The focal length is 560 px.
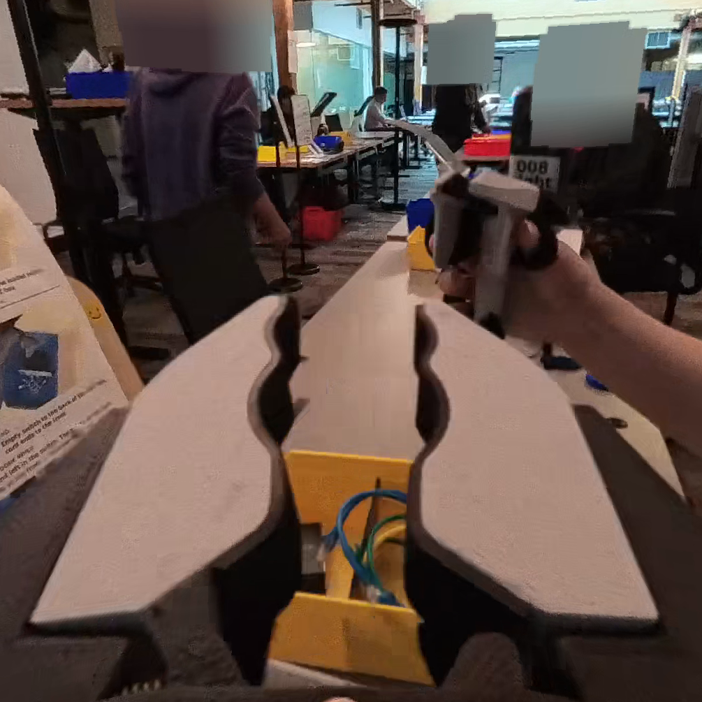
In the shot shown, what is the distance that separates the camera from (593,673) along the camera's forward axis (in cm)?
5.8

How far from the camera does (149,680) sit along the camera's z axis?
61 mm

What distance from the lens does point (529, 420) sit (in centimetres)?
9.0

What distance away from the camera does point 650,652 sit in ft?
0.196

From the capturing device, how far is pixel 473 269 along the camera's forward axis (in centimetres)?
40.6

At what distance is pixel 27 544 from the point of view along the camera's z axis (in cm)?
7.2

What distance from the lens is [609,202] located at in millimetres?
2290

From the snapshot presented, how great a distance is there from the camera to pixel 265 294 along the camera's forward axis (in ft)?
5.136

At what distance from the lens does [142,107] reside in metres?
1.761
